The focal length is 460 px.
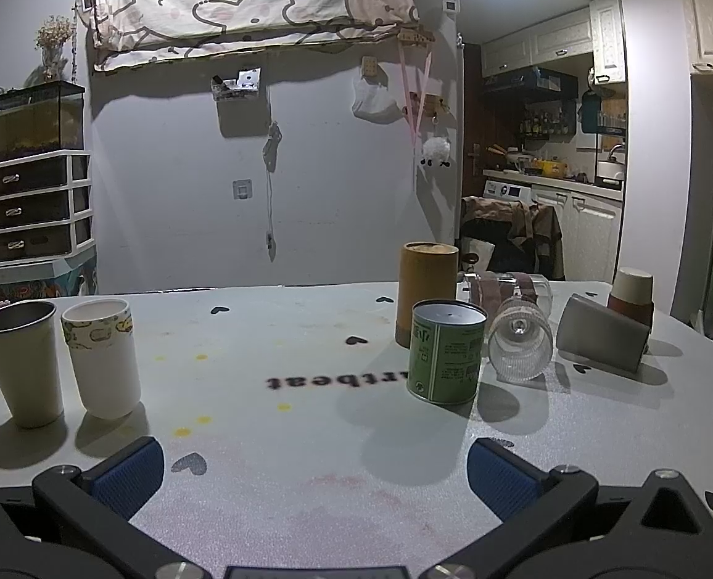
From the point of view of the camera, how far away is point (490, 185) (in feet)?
10.806

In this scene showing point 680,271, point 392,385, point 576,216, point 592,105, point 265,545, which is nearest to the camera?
point 265,545

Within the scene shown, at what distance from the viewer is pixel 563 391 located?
17.74 inches

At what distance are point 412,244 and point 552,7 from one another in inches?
98.41

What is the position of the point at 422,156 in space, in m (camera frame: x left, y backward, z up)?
(-0.202, -1.344, 0.400)

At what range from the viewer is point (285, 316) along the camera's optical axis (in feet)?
2.104

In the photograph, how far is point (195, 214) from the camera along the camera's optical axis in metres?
1.293

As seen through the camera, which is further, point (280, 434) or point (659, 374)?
point (659, 374)

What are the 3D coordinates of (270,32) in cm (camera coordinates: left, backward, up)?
(22.4, -114.5, 73.1)

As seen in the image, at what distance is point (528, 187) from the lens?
2.864m

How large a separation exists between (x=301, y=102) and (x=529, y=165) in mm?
2203

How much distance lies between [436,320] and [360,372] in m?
0.116

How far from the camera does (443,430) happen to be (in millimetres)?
384

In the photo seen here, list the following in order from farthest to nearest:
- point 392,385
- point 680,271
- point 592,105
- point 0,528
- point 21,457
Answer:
point 592,105, point 680,271, point 392,385, point 21,457, point 0,528

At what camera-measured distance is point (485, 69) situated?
3286 mm

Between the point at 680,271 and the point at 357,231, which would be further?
the point at 680,271

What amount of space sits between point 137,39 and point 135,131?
28.1 cm

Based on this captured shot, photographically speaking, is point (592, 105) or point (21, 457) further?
point (592, 105)

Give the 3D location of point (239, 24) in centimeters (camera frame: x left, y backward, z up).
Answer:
(30.8, -111.7, 75.4)

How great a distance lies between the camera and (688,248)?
157.5 centimetres

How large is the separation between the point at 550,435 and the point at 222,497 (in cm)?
28.1

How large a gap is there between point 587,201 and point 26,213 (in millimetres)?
2474

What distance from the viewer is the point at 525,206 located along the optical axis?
5.130 feet
